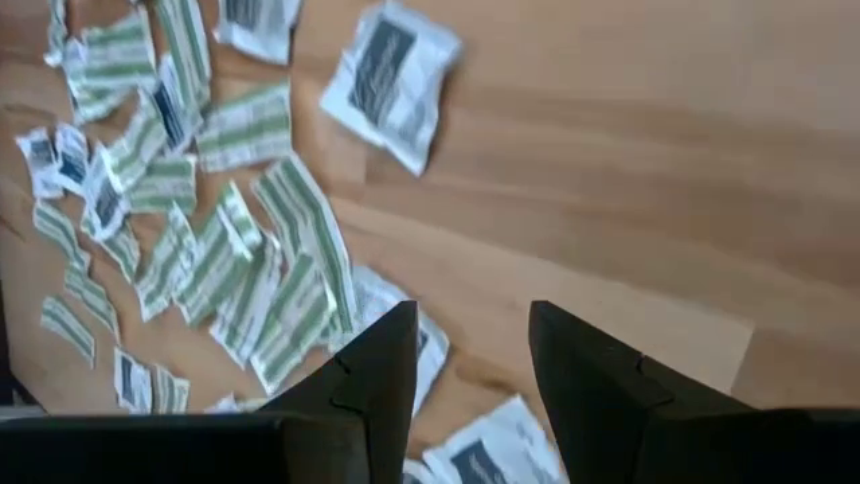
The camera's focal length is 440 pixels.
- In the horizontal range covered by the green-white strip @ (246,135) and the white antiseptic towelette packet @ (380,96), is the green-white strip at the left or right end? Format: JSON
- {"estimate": "left"}
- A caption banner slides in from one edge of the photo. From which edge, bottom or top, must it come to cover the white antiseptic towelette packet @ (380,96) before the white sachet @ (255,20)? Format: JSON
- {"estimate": "bottom"}
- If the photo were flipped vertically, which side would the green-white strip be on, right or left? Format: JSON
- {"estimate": "left"}
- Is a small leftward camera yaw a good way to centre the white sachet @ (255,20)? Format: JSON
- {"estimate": "yes"}
